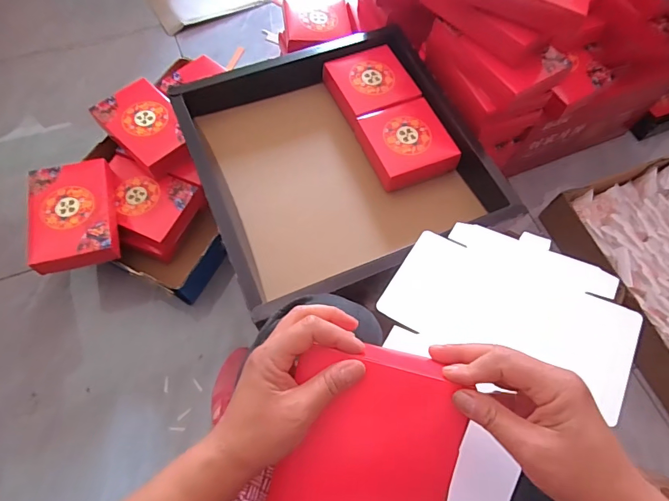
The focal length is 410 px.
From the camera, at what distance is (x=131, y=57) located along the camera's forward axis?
1.088 m

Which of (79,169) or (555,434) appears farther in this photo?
(79,169)

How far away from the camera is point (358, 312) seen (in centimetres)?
42.3

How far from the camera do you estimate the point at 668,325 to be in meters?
0.765

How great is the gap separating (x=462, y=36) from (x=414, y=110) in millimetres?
134

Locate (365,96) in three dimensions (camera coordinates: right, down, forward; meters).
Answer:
(0.054, -0.269, 0.726)

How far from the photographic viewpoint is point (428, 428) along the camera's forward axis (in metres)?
0.302

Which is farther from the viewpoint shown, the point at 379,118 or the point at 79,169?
the point at 79,169

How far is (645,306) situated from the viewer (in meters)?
0.779

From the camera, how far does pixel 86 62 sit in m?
1.076

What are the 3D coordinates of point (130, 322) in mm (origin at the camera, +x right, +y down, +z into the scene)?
(-388, 138, 789)

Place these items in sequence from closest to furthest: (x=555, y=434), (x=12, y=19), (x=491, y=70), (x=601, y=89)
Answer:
(x=555, y=434) < (x=491, y=70) < (x=601, y=89) < (x=12, y=19)

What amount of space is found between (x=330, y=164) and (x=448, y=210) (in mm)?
213

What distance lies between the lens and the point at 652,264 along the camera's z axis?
2.659 feet

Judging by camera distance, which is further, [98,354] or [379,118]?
[98,354]

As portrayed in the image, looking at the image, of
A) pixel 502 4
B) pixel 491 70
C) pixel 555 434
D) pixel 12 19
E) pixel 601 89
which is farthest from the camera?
pixel 12 19

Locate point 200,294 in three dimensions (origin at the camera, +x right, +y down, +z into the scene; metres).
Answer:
(-0.263, 0.088, 0.818)

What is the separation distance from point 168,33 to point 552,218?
3.585 feet

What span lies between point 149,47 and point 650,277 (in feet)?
4.222

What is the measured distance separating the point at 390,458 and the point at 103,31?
1303 millimetres

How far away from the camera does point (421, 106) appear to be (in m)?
0.718

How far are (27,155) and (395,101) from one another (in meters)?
0.884

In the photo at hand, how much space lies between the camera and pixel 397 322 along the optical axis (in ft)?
1.435
